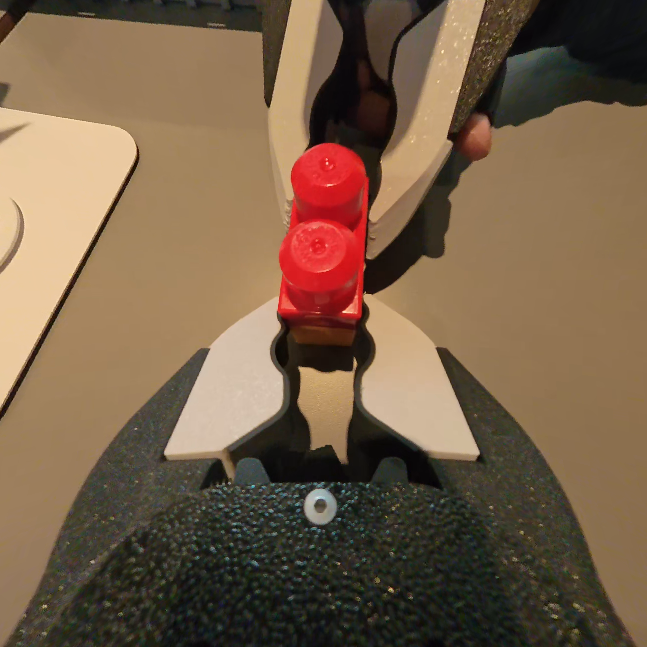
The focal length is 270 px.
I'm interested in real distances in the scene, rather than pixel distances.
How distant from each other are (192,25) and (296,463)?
1.185ft

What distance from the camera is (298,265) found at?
3.31 inches

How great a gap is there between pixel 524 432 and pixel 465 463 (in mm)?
19

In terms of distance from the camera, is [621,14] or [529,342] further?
[621,14]

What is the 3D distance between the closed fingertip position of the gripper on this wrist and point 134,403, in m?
0.116

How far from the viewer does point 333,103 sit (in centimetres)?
12.6

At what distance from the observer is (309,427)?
0.465ft

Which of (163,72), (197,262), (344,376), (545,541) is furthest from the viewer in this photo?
(163,72)

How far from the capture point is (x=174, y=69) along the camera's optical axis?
22.2cm

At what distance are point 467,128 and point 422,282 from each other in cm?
7.6

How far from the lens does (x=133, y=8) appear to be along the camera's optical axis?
247 millimetres

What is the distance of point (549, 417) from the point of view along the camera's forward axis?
0.140 m

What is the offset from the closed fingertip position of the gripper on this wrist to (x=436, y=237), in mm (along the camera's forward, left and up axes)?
(29, -73, 43)

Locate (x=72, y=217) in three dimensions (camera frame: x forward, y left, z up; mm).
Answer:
(179, 166, 70)

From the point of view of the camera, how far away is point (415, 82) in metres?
0.102

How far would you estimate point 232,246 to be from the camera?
17.4cm

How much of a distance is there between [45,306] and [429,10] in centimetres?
23.6

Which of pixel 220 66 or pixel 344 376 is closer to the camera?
pixel 344 376

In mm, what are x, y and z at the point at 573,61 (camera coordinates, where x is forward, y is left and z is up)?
(220, -203, 212)

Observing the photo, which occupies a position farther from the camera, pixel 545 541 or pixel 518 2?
pixel 518 2

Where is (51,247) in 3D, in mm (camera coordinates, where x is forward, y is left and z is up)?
(173, 173, 48)

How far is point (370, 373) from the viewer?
0.082 meters

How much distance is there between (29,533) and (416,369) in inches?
7.73

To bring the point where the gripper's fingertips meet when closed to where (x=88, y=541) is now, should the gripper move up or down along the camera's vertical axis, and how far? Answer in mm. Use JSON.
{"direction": "down", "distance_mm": 50}

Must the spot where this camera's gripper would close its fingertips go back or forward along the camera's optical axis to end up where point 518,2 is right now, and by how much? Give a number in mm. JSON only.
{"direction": "back", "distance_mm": 55}

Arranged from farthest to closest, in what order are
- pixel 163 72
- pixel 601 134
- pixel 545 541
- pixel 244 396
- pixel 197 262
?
pixel 163 72
pixel 601 134
pixel 197 262
pixel 244 396
pixel 545 541

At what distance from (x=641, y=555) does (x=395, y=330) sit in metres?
0.157
